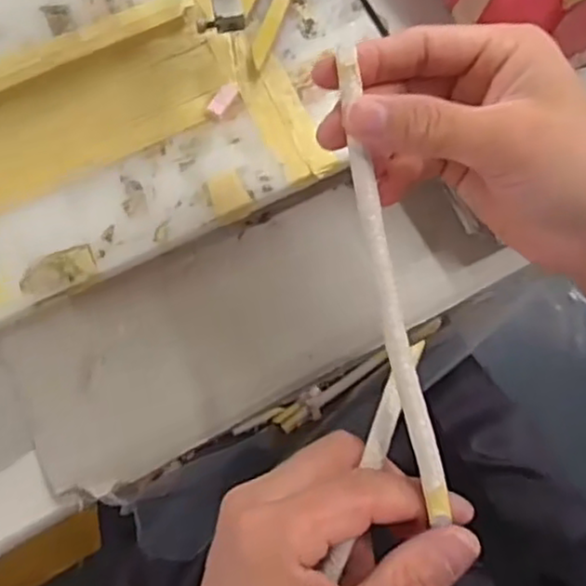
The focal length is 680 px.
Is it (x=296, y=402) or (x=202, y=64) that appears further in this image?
(x=296, y=402)

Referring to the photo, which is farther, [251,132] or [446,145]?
[251,132]

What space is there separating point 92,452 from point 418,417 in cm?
21.9

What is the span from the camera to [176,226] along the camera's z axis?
378 millimetres

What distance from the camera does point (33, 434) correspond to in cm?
41.9

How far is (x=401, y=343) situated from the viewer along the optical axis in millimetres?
273

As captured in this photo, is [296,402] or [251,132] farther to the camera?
[296,402]

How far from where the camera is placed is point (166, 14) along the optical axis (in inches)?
15.28

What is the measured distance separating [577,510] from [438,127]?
1.434 feet

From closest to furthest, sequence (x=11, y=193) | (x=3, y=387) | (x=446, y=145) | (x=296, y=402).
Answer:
1. (x=446, y=145)
2. (x=11, y=193)
3. (x=3, y=387)
4. (x=296, y=402)

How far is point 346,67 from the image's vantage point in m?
0.255

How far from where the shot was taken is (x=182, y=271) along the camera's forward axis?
1.415ft

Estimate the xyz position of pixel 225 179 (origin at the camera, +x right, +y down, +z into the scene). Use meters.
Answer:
(-0.039, -0.067, 0.383)

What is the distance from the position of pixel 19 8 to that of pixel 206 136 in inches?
5.88

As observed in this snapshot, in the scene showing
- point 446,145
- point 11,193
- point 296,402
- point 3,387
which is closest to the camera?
point 446,145

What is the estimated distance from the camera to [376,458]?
0.297 metres

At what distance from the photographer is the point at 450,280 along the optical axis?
1.447 feet

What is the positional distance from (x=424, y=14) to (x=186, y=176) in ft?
0.591

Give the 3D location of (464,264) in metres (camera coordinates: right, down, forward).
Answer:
(0.110, -0.021, 0.443)

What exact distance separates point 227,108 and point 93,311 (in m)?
0.149

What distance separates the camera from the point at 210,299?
43.4 centimetres

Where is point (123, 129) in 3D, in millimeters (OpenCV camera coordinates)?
(-100, -97, 384)

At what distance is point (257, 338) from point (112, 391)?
9.2cm
